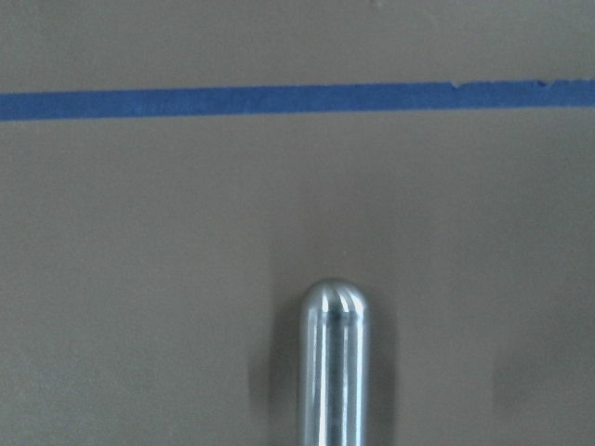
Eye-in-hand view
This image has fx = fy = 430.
(1) please estimate depth for pixel <232, 366>
Roughly is fine.
Solution: 16 cm, roughly.
(2) What is the depth value of pixel <442, 359>? Roughly is fine.
Solution: About 16 cm.
(3) What's the as-the-crow-flies distance from pixel <119, 276> to pixel <154, 347>? Roughly is fine.
Solution: Close to 3 cm.
(4) Work out how far pixel <85, 192> is from the camera's viewpoint. Roughly is fine.
Solution: Looks like 16 cm.
(5) need distance pixel <232, 366> to pixel <171, 89>
Roughly is fine.
Solution: Approximately 11 cm.
